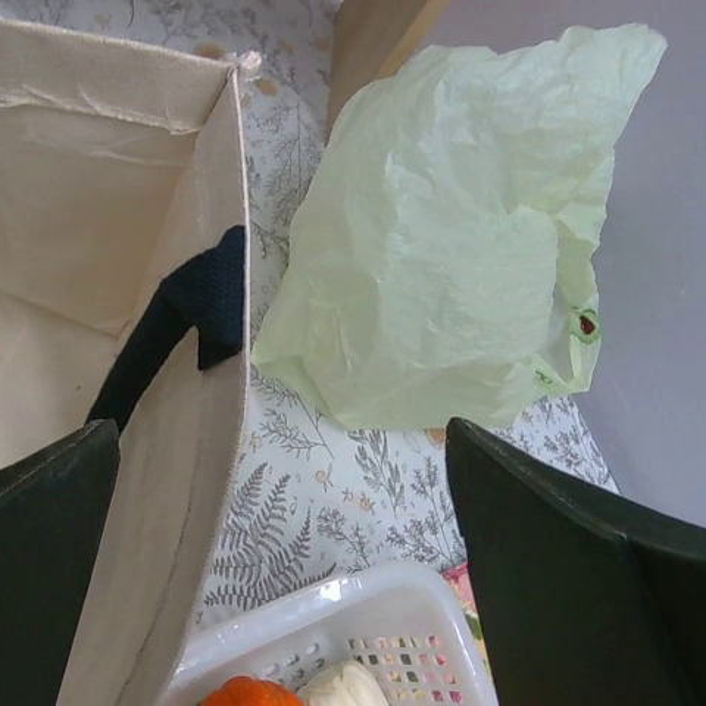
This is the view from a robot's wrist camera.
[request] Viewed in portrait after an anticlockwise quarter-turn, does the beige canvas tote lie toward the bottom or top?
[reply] Bottom.
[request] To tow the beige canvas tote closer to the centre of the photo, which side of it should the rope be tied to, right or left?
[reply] Right.
